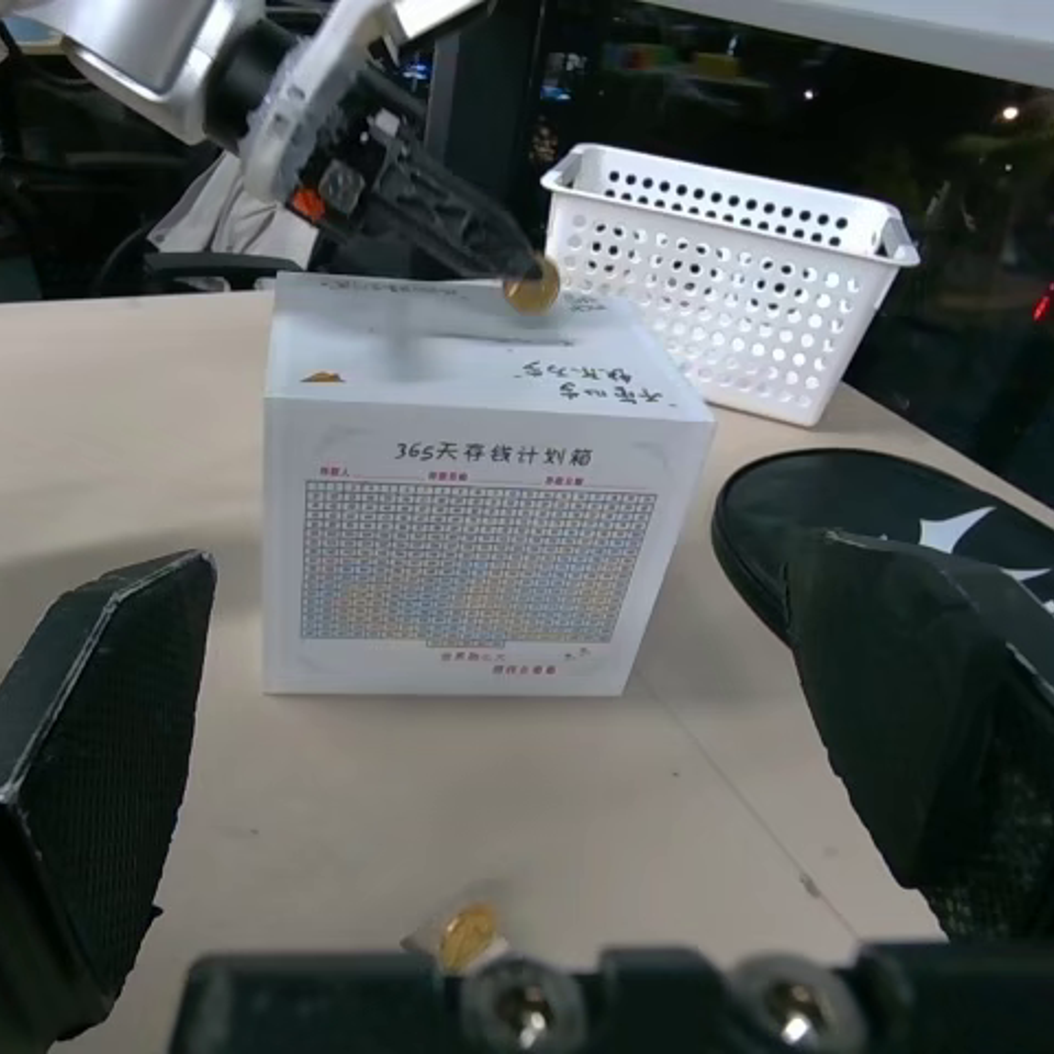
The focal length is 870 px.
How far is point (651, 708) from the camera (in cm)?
40.0
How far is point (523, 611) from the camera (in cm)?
35.5
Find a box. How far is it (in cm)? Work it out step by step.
Location: (473, 528)
Edges: (261, 483), (694, 489)
Apparent size = sqrt((694 - 261)**2 + (489 - 483)**2) = 433 px
True size ~ 16.1 cm
Depth = focal length * true size / apparent size = 870 * 16.1 / 433 = 32.3 cm
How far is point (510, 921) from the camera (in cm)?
30.6
